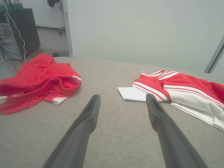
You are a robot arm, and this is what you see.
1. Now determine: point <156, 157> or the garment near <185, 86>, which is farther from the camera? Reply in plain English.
Comparing point <156, 157> with the garment near <185, 86>, the object at greater depth is the garment near <185, 86>.
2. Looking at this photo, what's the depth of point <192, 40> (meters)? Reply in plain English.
Point <192, 40> is at a depth of 0.686 m.
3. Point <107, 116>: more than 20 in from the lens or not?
no
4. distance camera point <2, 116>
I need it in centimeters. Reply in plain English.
Looking through the camera, point <2, 116> is about 24.2 cm away.
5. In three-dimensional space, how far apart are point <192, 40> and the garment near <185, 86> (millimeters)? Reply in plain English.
Point <192, 40> and the garment near <185, 86> are 609 mm apart.
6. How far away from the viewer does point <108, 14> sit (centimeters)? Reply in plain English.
Point <108, 14> lies at roughly 69.4 cm from the camera.
